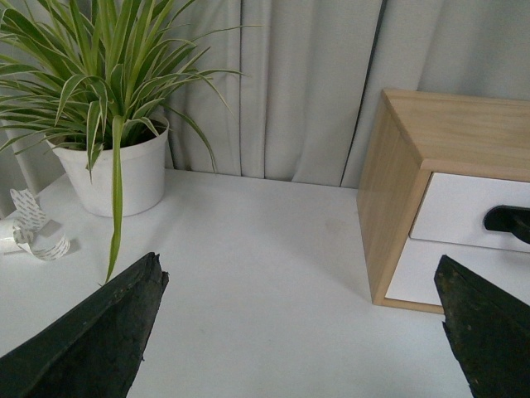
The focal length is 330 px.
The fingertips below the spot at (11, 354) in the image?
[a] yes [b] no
b
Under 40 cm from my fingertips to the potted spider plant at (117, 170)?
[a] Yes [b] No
a
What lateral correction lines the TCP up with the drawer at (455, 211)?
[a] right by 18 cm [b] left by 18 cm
a
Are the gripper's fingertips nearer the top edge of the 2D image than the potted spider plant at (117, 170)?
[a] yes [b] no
b
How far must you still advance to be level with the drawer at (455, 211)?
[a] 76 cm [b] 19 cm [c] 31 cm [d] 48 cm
b
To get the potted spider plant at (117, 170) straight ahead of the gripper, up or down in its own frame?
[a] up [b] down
b
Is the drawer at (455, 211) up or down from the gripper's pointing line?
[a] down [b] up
a
